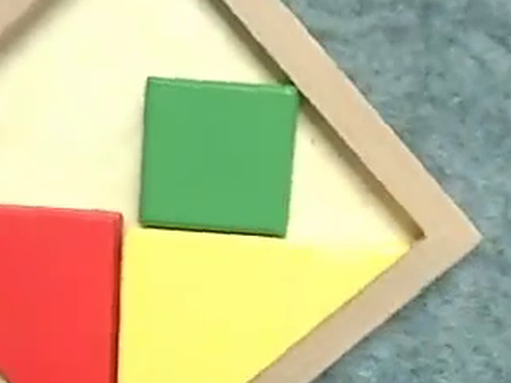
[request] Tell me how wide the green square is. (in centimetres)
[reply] 3.5 cm
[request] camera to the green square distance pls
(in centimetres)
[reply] 18.1 cm
